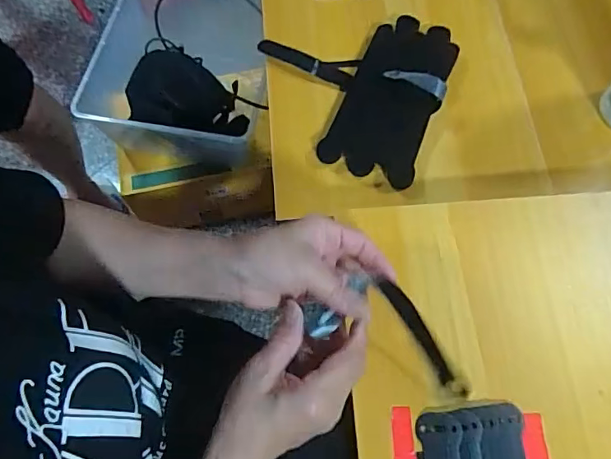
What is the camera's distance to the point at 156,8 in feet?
2.946

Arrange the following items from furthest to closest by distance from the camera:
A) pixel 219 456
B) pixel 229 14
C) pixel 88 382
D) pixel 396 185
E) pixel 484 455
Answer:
1. pixel 229 14
2. pixel 396 185
3. pixel 484 455
4. pixel 219 456
5. pixel 88 382

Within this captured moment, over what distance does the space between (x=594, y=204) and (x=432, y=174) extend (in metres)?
0.155

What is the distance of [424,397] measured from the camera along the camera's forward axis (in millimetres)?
418

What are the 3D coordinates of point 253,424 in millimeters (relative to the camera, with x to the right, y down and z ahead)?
(-36, 134, 340)

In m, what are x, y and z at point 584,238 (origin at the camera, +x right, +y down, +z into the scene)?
(0.257, 0.008, 0.468)

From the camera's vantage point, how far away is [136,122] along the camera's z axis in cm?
76.1

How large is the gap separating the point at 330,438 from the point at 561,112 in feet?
1.528

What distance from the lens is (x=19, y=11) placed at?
132.7cm

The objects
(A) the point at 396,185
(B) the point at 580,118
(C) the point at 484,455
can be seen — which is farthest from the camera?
(B) the point at 580,118

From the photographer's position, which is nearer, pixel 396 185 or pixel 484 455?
pixel 484 455

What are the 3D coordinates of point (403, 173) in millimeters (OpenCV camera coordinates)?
(107, -61, 547)

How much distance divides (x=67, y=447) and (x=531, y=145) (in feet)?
1.748

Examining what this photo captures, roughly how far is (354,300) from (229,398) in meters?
0.116

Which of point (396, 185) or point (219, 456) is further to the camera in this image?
point (396, 185)

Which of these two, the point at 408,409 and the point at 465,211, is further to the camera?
the point at 465,211

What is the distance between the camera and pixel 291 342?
36.4cm

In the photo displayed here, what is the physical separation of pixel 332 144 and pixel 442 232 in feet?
0.536

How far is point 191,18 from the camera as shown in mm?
915

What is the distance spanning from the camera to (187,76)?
2.626 ft

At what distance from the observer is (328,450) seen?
49.2 cm

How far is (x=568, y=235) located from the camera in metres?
0.469

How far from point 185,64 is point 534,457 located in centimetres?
72.0
